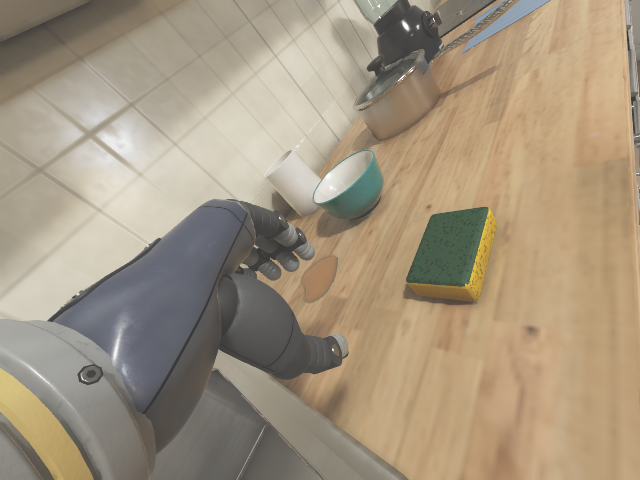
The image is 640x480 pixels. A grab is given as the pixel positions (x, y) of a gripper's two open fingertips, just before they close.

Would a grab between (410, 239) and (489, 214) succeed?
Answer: No

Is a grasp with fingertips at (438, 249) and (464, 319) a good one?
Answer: No

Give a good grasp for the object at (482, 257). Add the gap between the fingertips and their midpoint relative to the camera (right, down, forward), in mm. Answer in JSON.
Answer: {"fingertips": [[407, 288], [502, 269]], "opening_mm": 88, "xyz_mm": [126, 39, 255]}

